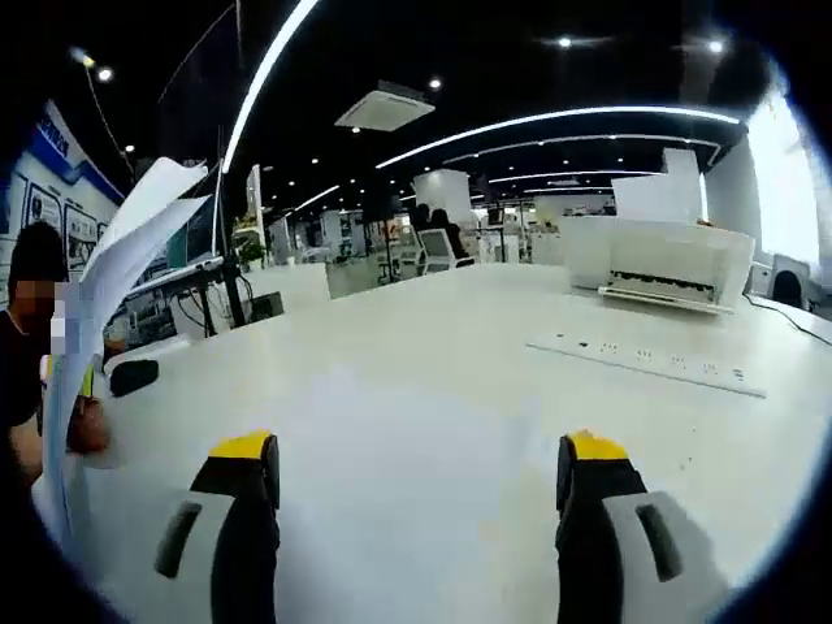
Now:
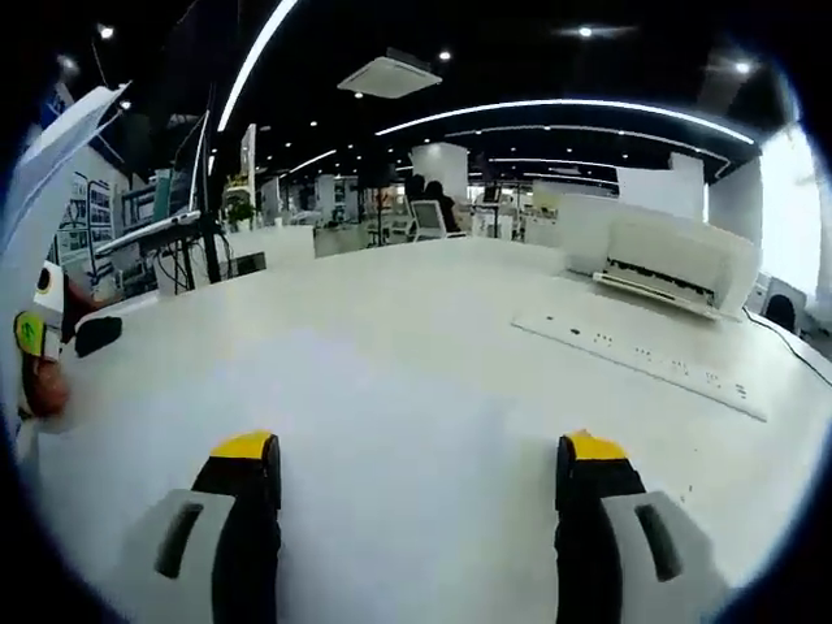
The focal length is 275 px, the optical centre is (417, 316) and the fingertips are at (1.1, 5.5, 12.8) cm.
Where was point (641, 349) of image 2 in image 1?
[644, 351]
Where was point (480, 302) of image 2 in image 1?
[495, 328]
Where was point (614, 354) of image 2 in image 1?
[620, 360]
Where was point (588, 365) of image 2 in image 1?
[598, 374]
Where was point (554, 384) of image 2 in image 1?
[566, 392]
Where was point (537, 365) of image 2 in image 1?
[551, 379]
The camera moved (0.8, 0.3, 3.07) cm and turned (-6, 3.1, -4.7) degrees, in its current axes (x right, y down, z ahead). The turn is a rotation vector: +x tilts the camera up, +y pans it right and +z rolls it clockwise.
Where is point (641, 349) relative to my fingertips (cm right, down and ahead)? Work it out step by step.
Same point in image 1: (644, 351)
Lens distortion: too large to triangulate
Depth ≈ 19.1 cm
Right of the camera ≈ 20.9 cm
Down from the camera ≈ 3.1 cm
From the fingertips = (right, down, depth) − fingertips = (20.9, 3.1, 19.1) − (1.1, 5.5, 12.8) = (19.8, -2.4, 6.3) cm
Is that point where the fingertips would close? no
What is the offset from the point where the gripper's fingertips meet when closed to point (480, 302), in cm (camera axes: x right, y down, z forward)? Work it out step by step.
Same point in image 1: (495, 328)
Lens distortion: small
With the camera's turn undone = (495, 328) rotated by (6, -3.1, 4.7) degrees = (479, 305)
Parallax in y = 305 − 302 = 3 px, too small to triangulate
Depth ≈ 30.4 cm
Right of the camera = (x − centre x) × depth ÷ focal length = (480 − 417) × 30.4 ÷ 275 = 7.0 cm
Down from the camera = (y − centre y) × depth ÷ focal length = (302 − 316) × 30.4 ÷ 275 = -1.5 cm
From the fingertips = (right, down, depth) − fingertips = (7.0, -1.5, 30.4) − (1.1, 5.5, 12.8) = (5.9, -7.0, 17.6) cm
Is that point where the fingertips would close? no
